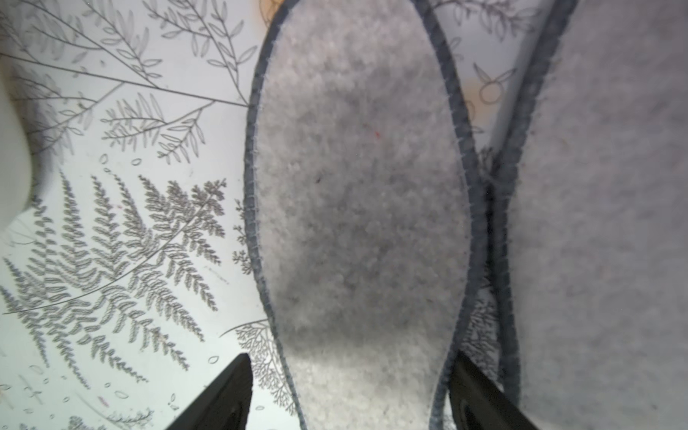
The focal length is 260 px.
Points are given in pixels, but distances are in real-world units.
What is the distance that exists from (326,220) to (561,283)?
7.9 cm

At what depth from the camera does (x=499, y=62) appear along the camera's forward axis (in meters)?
0.074

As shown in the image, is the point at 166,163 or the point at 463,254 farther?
the point at 166,163

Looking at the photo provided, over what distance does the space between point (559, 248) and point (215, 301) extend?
0.429 feet

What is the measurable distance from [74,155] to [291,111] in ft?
0.345

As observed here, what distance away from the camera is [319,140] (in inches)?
3.29

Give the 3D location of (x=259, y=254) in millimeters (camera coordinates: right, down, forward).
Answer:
(-33, 14, 98)

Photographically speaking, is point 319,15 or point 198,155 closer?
point 319,15

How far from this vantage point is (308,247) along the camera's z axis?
3.61 inches

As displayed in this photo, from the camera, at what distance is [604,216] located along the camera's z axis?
2.95 inches

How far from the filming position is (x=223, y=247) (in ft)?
0.346

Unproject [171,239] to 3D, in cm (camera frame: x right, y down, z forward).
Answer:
(-7.4, 1.0, 11.0)

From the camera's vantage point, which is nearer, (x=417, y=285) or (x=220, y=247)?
(x=417, y=285)

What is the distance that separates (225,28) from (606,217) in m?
0.134

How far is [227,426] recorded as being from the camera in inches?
3.17

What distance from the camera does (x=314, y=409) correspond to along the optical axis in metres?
0.103

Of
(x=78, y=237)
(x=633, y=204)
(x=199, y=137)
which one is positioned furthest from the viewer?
(x=78, y=237)

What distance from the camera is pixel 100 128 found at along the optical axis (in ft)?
0.354

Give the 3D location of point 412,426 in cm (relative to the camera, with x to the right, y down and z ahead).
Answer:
(2.6, 7.5, 9.4)

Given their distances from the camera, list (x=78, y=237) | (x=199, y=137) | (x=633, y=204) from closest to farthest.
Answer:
1. (x=633, y=204)
2. (x=199, y=137)
3. (x=78, y=237)

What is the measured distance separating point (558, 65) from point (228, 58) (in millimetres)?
103

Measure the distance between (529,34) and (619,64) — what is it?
2.4 cm

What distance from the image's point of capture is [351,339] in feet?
0.307
